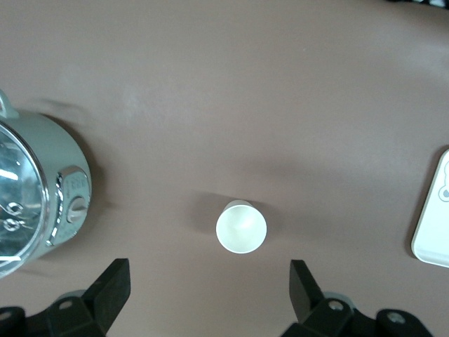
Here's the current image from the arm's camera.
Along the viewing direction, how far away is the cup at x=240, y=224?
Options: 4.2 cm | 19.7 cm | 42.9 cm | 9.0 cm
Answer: 42.9 cm
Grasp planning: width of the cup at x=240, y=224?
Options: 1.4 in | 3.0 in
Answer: 3.0 in
